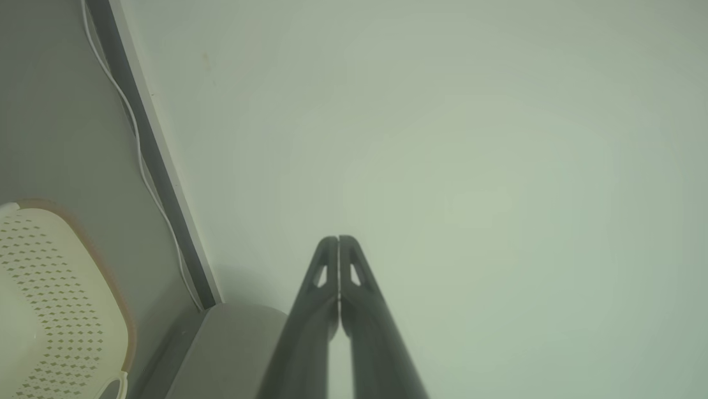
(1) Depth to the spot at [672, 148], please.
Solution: 69.3 centimeters
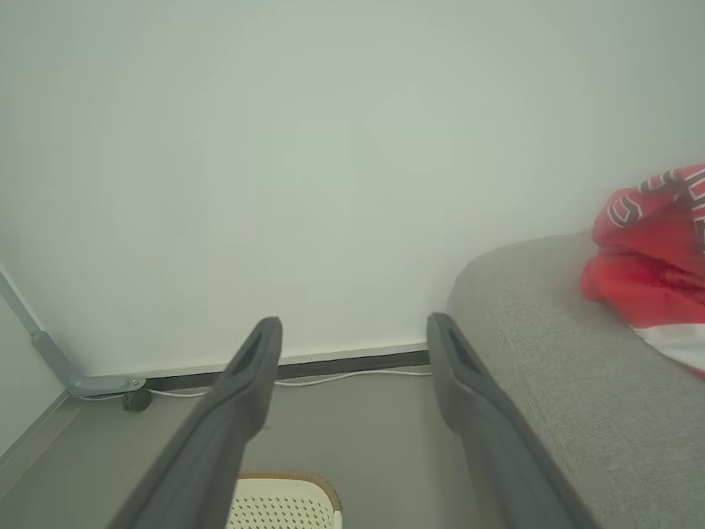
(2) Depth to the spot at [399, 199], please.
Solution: 69.9 centimeters
